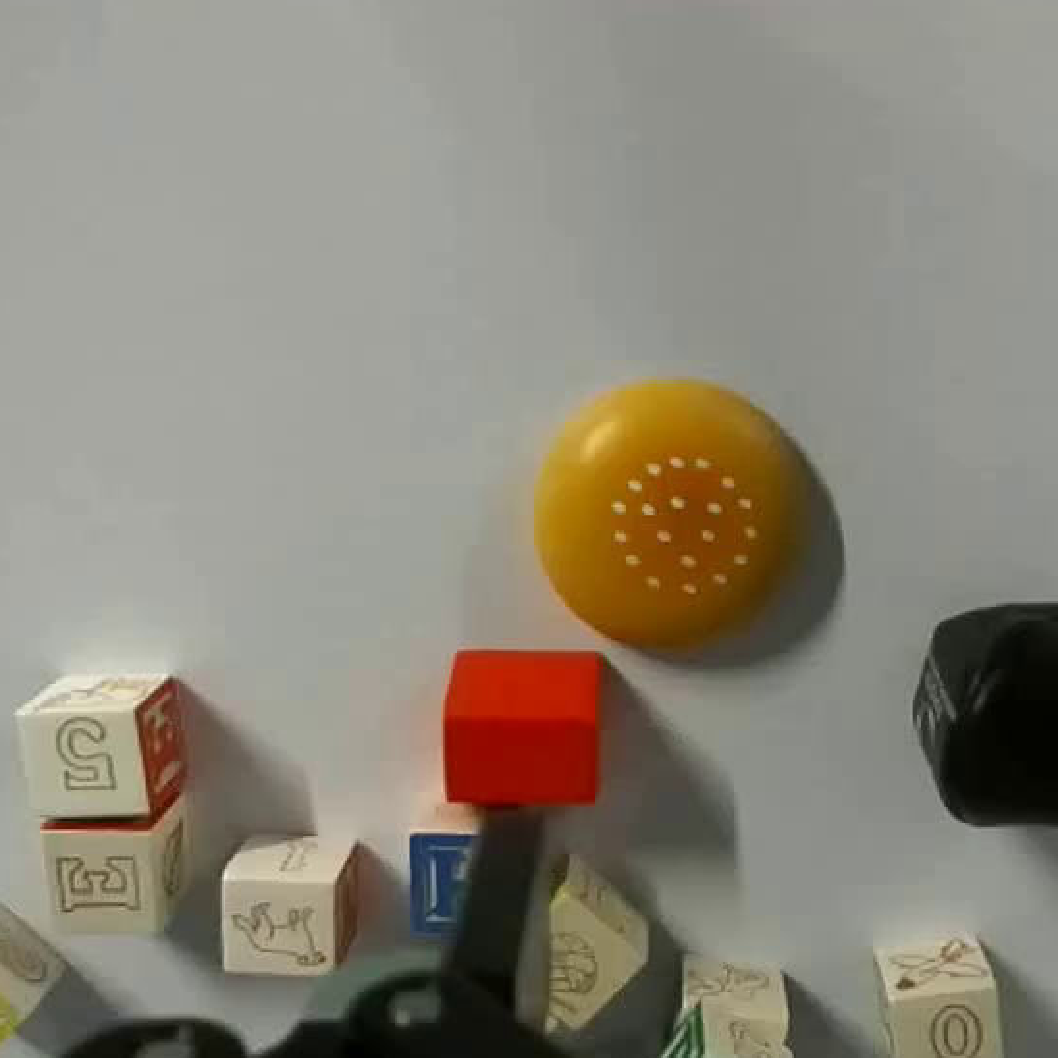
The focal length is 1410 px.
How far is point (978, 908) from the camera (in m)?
0.41
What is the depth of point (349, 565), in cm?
37.5
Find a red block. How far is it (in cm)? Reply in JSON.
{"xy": [525, 690], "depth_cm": 36.6}
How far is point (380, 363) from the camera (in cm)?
35.9
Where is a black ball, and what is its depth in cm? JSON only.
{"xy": [1030, 729], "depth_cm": 34.1}
